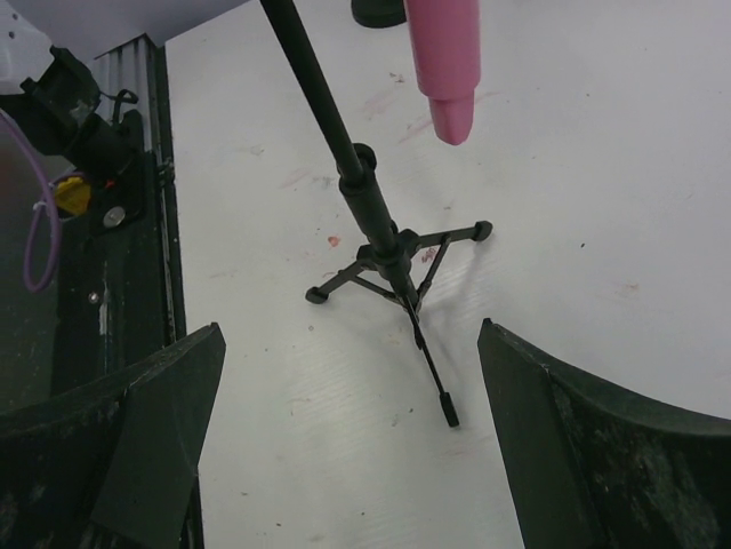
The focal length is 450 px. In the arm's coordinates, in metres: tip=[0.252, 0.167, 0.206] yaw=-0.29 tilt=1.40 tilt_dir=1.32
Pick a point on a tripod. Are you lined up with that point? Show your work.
Tripod: pixel (388, 257)
Going straight down, the gripper lands at: (430, 439)
Error right in the picture: about -0.005 m
Error up in the picture: about 0.089 m
Picture right, in the arm's axes = (cos(yaw), sin(yaw)) = (cos(-0.29), sin(-0.29)) = (0.958, -0.286)
Picture up, in the arm's axes = (-sin(yaw), cos(yaw)) = (0.286, 0.958)
Move = error right * picture right + error up * picture up = -0.005 * (0.958, -0.286) + 0.089 * (0.286, 0.958) = (0.021, 0.087) m
Goal = tip + move = (0.252, 0.167) + (0.021, 0.087) = (0.273, 0.254) m
Distance to move = sqrt(0.021^2 + 0.087^2) = 0.089 m
Lined up (within 0.02 m)? 0.089 >= 0.02, so no
